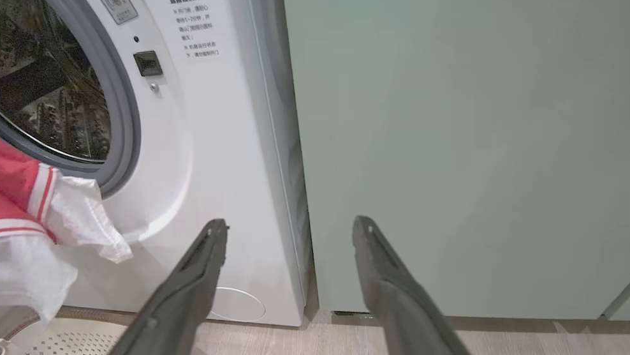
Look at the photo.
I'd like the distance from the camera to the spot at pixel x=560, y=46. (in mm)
The camera is 248 mm from the spot at pixel x=560, y=46.

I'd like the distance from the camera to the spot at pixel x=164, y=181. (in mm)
The camera is 376 mm from the spot at pixel x=164, y=181.

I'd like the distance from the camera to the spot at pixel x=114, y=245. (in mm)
The camera is 358 mm from the spot at pixel x=114, y=245.

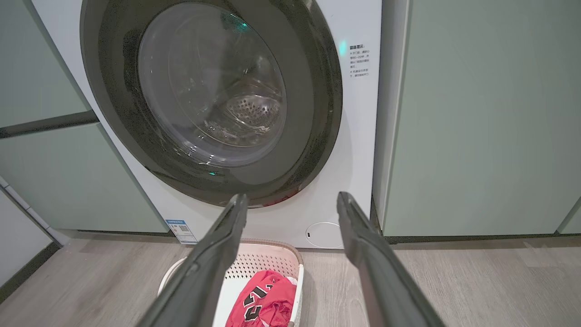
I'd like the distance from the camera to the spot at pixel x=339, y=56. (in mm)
The camera is 352 mm from the spot at pixel x=339, y=56.

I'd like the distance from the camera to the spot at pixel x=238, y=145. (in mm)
The camera is 509 mm from the spot at pixel x=238, y=145.

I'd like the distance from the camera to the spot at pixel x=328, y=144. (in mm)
The camera is 391 mm from the spot at pixel x=328, y=144.

